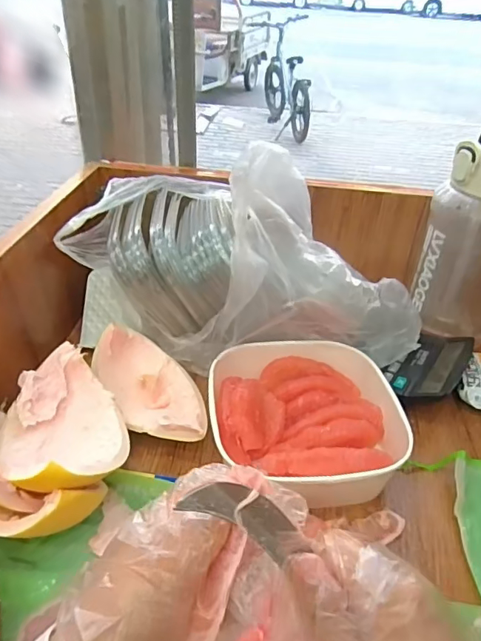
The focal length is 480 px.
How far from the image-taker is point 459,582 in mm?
352

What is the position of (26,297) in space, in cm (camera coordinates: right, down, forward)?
(-20.8, -2.2, 46.7)

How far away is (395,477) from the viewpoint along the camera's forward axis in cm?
42.9

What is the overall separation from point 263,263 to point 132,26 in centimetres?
43.6

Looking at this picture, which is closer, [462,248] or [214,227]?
[214,227]

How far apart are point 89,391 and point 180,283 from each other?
0.136m

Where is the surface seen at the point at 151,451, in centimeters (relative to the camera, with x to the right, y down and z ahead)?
(-8.1, 11.9, 43.5)

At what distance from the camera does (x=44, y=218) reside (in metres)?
0.480

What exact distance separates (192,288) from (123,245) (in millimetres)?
78

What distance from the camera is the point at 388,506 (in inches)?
15.97

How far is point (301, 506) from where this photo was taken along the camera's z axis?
239 millimetres

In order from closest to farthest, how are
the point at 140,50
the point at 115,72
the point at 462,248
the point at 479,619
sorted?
the point at 479,619
the point at 462,248
the point at 115,72
the point at 140,50

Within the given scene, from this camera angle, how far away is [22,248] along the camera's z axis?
1.473ft

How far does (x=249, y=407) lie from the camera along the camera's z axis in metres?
0.417

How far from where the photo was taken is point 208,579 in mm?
220

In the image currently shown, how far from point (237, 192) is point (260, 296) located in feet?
0.344

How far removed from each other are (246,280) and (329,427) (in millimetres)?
146

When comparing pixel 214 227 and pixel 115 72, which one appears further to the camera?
pixel 115 72

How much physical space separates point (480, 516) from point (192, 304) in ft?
1.037

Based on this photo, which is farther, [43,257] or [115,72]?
[115,72]

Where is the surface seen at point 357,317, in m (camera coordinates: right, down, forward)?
(0.108, -0.003, 0.445)

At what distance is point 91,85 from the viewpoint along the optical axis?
1.971ft

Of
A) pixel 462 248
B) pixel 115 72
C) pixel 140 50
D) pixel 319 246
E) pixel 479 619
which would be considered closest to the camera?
pixel 479 619
